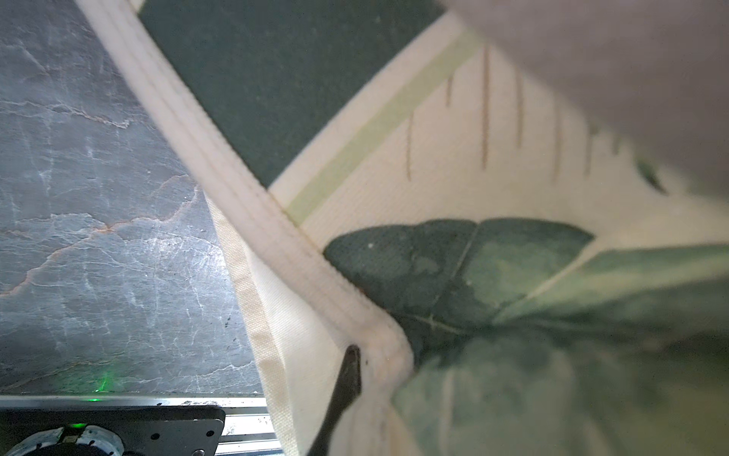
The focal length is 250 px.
Prompt: Distance of the surface at <423, 112> from the lens?
Response: 0.053m.

Prompt: Distance of the surface at <221, 100> from the lens?
Response: 0.060m.

Prompt: Distance of the surface at <161, 233> from the lens?
Response: 0.183m.

Prompt: Distance of the surface at <81, 350> from the lens?
Response: 0.183m.

Prompt: Distance of the surface at <158, 416> from the lens?
Response: 0.208m.

Prompt: Distance of the surface at <85, 185> from the lens?
Response: 0.162m.

Prompt: Quick one: depth of the surface at <118, 239>?
Response: 0.175m.

Prompt: Could you work out the distance between the surface at <423, 112> and the surface at <161, 233>?
Response: 0.207m.

